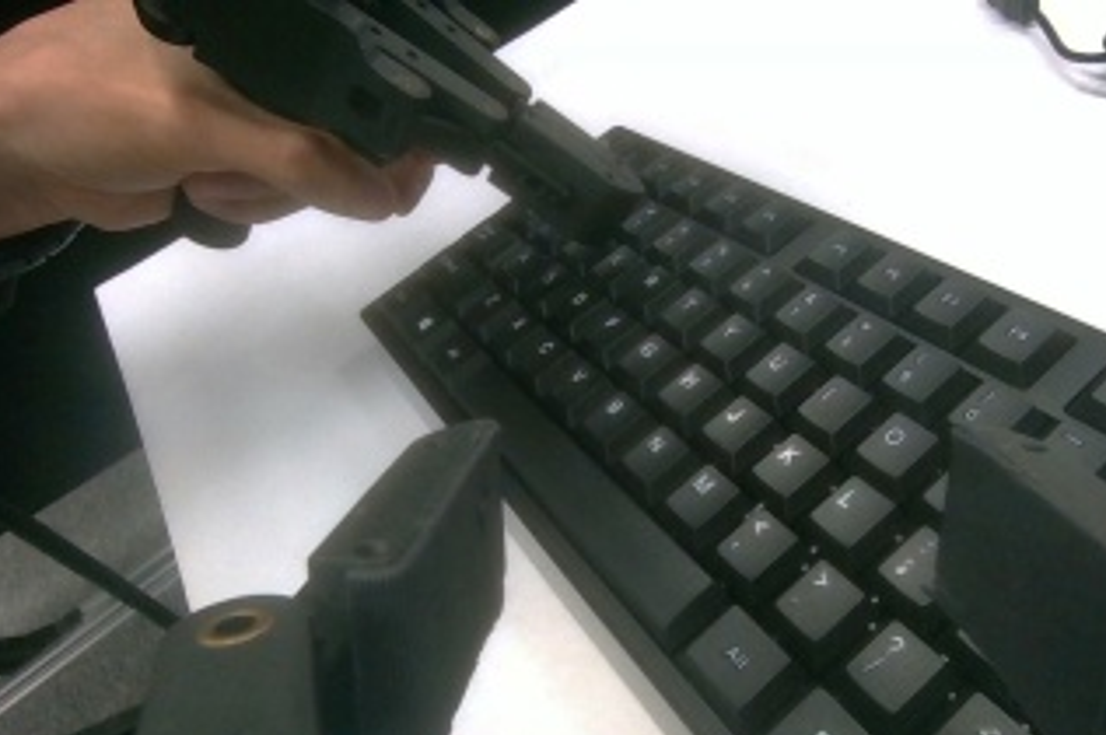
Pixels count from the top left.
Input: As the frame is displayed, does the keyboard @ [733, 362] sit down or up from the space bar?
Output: up
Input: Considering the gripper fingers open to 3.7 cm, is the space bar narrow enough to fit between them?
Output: yes
